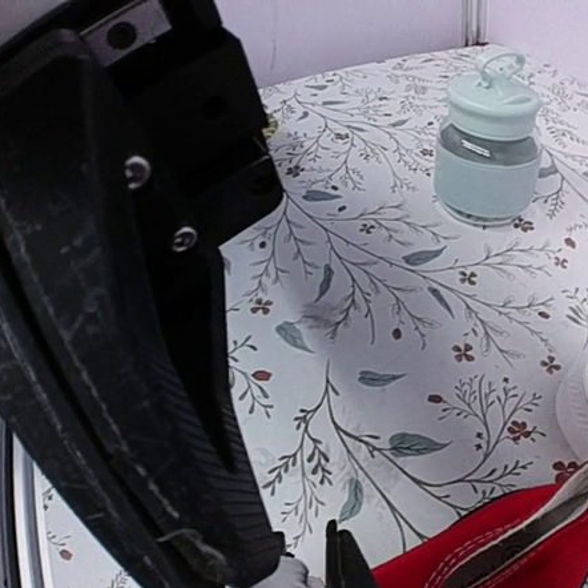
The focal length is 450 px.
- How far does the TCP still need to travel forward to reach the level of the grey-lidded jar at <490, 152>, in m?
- Around 0.234 m
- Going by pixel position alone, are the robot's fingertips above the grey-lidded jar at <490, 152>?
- No
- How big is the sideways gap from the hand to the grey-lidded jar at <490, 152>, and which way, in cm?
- Right: 12.5 cm
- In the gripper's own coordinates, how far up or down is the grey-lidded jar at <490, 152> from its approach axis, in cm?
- Up: 7.0 cm
